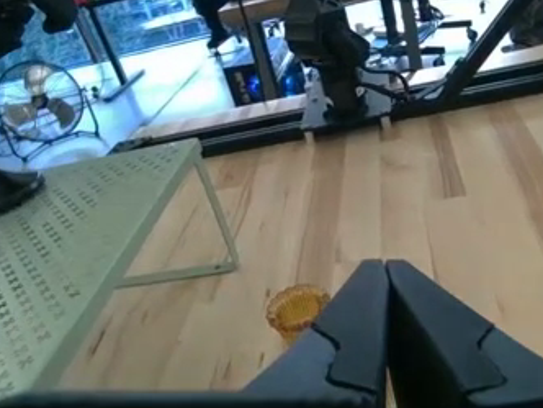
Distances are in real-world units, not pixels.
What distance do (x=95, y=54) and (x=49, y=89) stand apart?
840mm

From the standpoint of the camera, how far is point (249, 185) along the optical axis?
708 mm

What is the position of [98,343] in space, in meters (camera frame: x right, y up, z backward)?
(-0.158, -0.130, -0.518)

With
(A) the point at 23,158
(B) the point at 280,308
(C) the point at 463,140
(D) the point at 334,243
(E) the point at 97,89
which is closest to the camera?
(B) the point at 280,308

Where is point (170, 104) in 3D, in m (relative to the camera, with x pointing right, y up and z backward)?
(-0.724, 0.736, -4.012)

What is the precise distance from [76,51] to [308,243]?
471.6 centimetres

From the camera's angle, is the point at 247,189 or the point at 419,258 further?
the point at 247,189

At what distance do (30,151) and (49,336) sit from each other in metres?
4.024

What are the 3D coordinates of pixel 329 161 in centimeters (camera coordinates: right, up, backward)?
(7.8, 5.6, -69.7)

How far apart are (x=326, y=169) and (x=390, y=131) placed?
0.386ft

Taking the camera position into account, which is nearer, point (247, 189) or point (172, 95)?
point (247, 189)

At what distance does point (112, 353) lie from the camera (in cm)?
49.8

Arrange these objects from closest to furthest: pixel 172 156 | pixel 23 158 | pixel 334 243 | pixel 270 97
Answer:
pixel 172 156 → pixel 334 243 → pixel 270 97 → pixel 23 158

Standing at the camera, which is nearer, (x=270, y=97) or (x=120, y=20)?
(x=270, y=97)

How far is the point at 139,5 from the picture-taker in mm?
4450

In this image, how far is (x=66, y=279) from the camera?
0.340 m

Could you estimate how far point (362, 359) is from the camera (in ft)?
0.213

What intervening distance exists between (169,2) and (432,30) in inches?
84.48

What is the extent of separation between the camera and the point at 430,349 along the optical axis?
0.226ft

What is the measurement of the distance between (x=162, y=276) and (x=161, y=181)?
17.9 centimetres

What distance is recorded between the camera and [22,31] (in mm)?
449

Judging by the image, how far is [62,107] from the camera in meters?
3.928

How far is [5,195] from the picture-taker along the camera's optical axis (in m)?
0.465
